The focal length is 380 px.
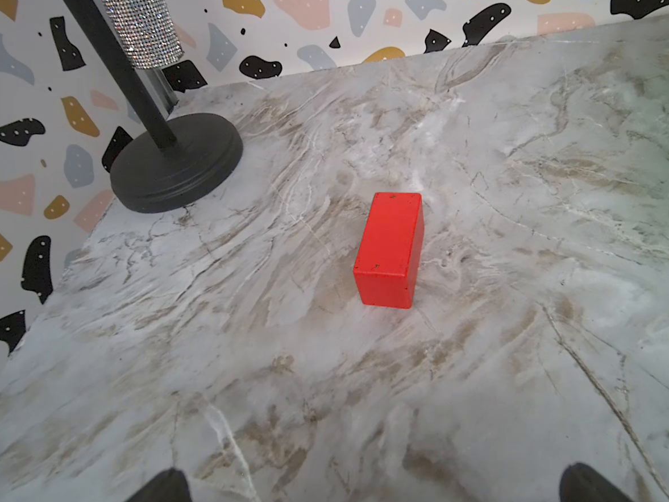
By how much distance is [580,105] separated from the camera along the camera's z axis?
27.8 centimetres

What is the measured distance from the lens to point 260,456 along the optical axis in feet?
0.57

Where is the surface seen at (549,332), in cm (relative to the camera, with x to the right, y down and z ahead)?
(10.5, 3.8, 17.6)

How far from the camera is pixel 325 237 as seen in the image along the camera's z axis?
25.4cm

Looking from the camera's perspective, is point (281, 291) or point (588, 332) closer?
point (588, 332)

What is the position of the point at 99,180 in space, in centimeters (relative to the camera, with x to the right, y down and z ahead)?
(-22.8, -6.4, 40.9)

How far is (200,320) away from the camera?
0.23m

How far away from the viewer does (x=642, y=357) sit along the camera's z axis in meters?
0.16

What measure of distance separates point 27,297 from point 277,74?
30.3 cm

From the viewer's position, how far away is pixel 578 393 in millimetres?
155

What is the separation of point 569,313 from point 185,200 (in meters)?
0.27

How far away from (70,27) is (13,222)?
18.8 cm

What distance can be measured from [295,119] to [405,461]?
288 mm

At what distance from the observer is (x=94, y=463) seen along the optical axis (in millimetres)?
194

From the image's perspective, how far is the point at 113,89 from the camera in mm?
439

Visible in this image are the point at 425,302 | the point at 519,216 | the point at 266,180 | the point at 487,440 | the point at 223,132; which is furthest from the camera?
the point at 223,132

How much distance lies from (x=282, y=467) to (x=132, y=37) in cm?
28.1

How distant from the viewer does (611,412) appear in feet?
0.48

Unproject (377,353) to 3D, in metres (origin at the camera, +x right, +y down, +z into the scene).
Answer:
(0.022, 0.050, 0.193)

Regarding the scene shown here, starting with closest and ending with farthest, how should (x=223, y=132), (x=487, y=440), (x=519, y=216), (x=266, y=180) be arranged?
(x=487, y=440) → (x=519, y=216) → (x=266, y=180) → (x=223, y=132)

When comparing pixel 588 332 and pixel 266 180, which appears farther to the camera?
pixel 266 180

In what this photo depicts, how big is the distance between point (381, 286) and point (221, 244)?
129 millimetres

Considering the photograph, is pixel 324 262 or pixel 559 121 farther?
pixel 559 121
